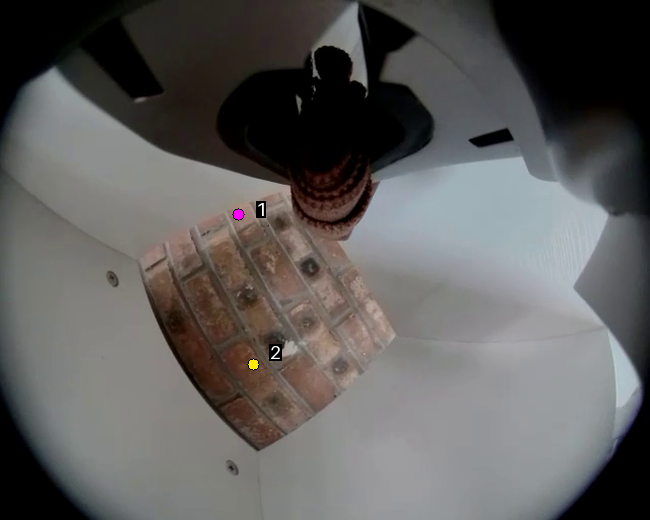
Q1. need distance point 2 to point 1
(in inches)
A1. 9.9 in

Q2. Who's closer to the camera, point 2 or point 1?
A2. Point 2

